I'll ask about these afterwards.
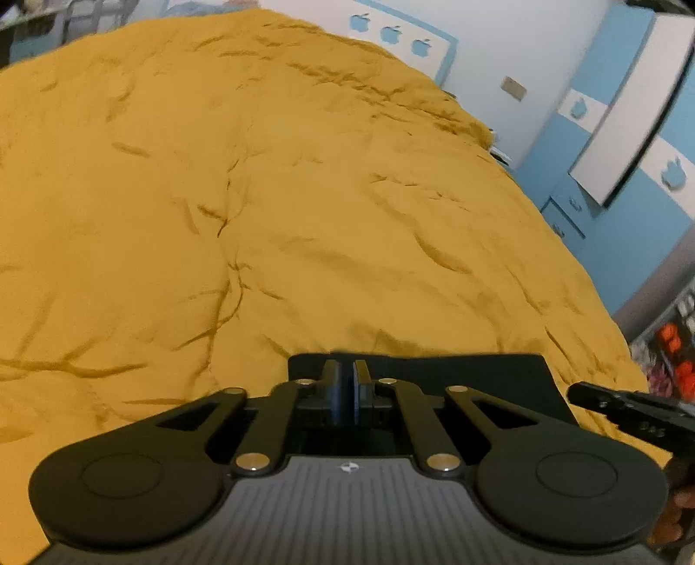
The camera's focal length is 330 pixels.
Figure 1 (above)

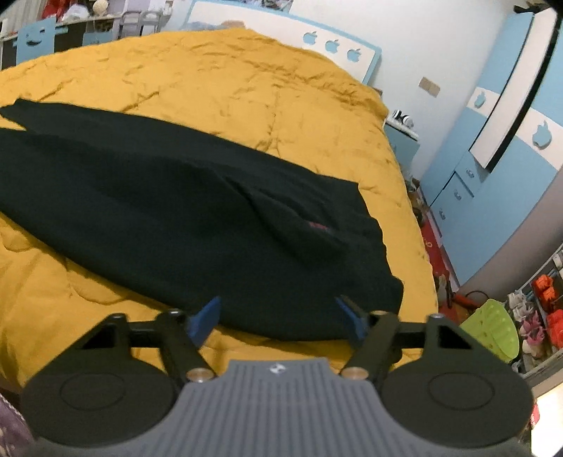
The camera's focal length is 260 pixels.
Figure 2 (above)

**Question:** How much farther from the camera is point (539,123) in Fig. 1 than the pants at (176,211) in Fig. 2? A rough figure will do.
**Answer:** 132 centimetres.

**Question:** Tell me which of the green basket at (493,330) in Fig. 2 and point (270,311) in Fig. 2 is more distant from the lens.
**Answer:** The green basket at (493,330) in Fig. 2.

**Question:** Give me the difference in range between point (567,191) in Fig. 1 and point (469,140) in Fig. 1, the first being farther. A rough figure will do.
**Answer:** About 39 centimetres.

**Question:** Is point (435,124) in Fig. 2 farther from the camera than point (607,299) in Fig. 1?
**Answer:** Yes.

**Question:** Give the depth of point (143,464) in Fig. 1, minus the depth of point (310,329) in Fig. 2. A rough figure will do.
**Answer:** -16 centimetres.

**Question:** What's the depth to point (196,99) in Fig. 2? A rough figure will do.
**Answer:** About 60 centimetres.

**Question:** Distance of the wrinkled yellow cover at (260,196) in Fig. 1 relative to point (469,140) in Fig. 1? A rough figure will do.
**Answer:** About 98 centimetres.

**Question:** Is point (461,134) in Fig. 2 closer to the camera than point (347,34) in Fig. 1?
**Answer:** No.

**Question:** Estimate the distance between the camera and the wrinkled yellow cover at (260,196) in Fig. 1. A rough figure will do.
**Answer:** About 31 centimetres.

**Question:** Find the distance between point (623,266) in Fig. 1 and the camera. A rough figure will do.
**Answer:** About 103 centimetres.

